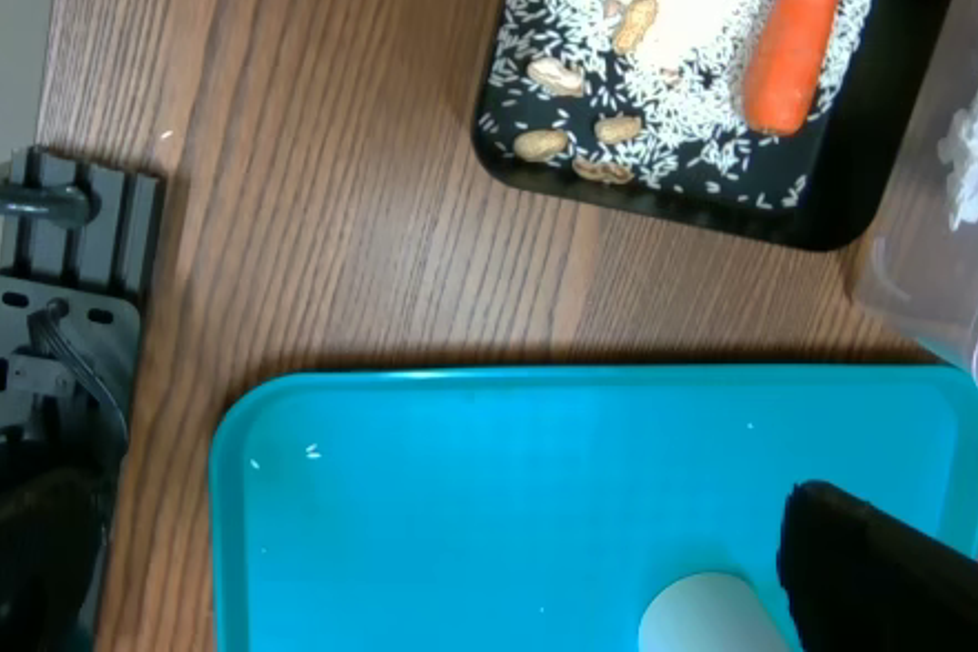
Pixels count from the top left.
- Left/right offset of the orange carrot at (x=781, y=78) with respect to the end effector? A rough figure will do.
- For the orange carrot at (x=781, y=78): 15 cm right.
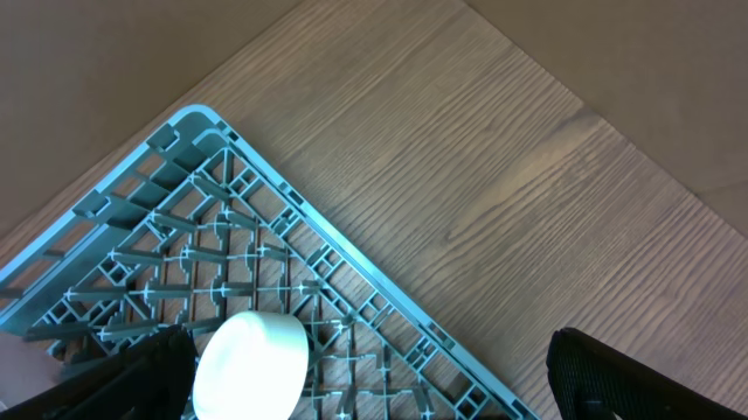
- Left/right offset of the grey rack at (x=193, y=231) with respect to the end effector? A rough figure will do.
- For the grey rack at (x=193, y=231): 21 cm left.
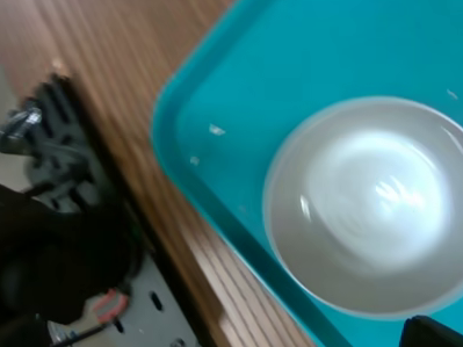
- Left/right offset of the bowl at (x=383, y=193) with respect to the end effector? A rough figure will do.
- For the bowl at (x=383, y=193): 10 cm right.
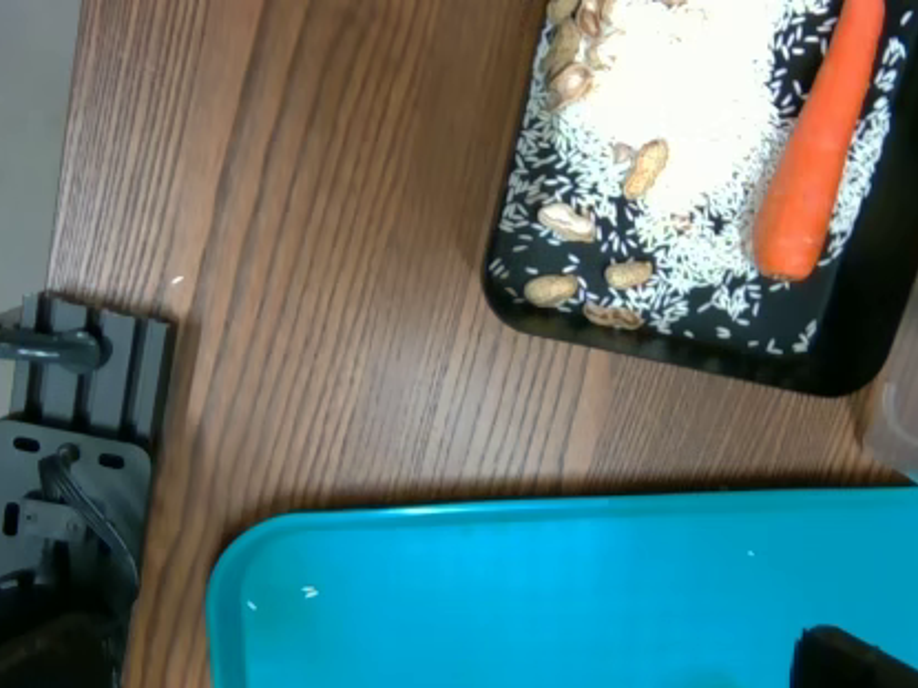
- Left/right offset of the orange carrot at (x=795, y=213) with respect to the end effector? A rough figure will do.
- For the orange carrot at (x=795, y=213): 15 cm right.
